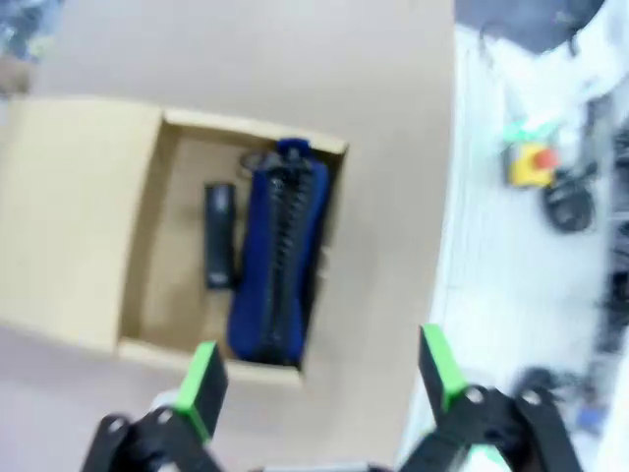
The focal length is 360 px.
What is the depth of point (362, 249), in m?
0.42
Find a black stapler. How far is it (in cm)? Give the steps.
Location: (218, 237)
Edges: (219, 182), (220, 288)
Apparent span = sqrt((220 - 219)**2 + (288 - 182)**2) = 106 px
Physical span ~ 10.8 cm
Distance = focal length * physical span / apparent span = 360 * 10.8 / 106 = 36.7 cm
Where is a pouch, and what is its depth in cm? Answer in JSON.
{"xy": [279, 255], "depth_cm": 29.6}
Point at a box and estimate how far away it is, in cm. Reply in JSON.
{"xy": [74, 212], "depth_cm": 27.9}
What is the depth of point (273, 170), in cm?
29.4
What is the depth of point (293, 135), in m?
0.32
